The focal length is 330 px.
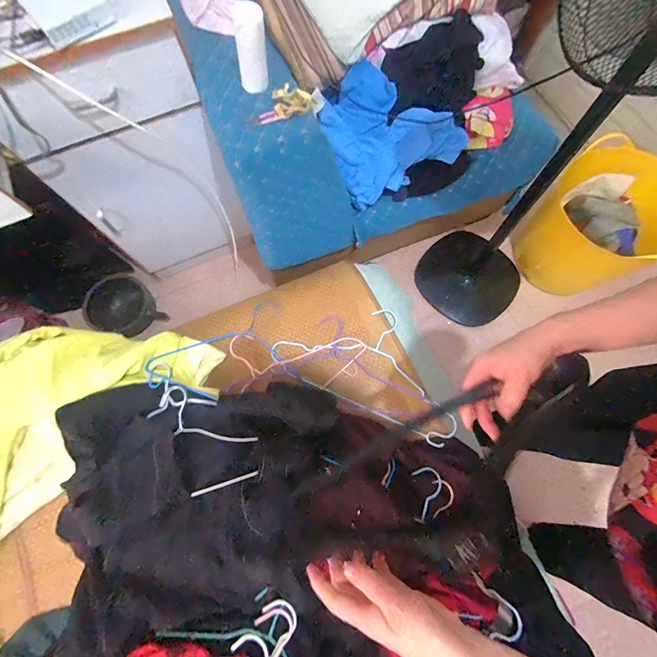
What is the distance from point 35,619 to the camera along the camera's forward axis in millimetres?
621

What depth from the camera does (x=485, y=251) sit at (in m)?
1.379

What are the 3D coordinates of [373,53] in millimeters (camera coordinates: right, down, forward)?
(129, -788, 946)

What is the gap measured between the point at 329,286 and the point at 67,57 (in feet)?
2.146

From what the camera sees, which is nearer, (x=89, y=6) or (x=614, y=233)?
(x=89, y=6)

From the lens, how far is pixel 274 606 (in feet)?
1.834

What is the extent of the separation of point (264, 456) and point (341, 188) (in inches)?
27.05

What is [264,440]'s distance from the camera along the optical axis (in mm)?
655

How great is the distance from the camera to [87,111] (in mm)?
676

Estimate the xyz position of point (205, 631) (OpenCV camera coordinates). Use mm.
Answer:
(-210, 518, 563)

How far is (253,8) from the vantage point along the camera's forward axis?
22.65 inches

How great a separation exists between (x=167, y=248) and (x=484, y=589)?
4.394 ft

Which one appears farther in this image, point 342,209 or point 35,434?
point 342,209

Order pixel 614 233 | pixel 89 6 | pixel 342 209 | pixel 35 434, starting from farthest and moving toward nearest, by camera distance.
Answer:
pixel 614 233, pixel 342 209, pixel 35 434, pixel 89 6

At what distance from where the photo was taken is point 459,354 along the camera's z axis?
130.0 cm

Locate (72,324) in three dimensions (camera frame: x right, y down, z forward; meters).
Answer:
(-1.014, -0.017, 1.306)

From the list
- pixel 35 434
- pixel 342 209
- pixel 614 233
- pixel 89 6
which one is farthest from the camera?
pixel 614 233

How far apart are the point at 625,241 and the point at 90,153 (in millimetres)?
1514

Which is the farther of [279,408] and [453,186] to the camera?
[453,186]

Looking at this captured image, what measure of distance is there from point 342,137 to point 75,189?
2.342 ft

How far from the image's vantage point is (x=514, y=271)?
137.9 cm

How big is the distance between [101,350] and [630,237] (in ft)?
4.889

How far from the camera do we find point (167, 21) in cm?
62.1
